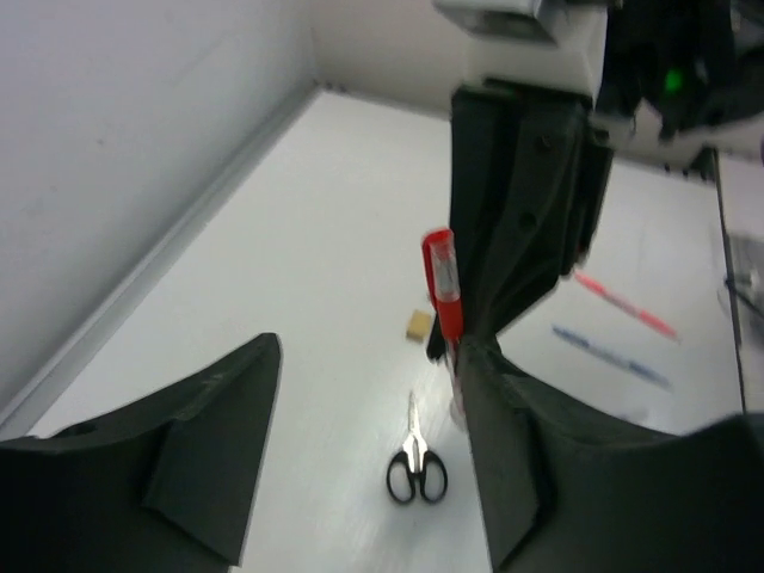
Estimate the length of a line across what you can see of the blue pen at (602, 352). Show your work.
Actual size: about 14.1 cm
Edges: (553, 328), (669, 385)
Size in the image = sqrt((669 - 553)^2 + (385 - 328)^2) = 129 px
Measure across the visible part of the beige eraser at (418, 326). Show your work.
Actual size: about 3.8 cm
Edges: (414, 341), (424, 311)
Size in the image = sqrt((424 - 414)^2 + (341 - 311)^2) = 32 px
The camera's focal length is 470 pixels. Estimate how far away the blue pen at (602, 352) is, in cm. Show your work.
Depth = focal length * actual size / size in the image = 470 * 14.1 / 129 = 51.4 cm
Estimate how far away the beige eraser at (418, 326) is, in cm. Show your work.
Depth = focal length * actual size / size in the image = 470 * 3.8 / 32 = 55.8 cm
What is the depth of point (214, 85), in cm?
68.5
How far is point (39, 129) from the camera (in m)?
0.463
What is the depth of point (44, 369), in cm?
52.3
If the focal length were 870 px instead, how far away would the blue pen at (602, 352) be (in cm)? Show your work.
Depth = focal length * actual size / size in the image = 870 * 14.1 / 129 = 95.1 cm
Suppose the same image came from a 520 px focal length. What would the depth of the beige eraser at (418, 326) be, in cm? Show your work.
Depth = focal length * actual size / size in the image = 520 * 3.8 / 32 = 61.8 cm
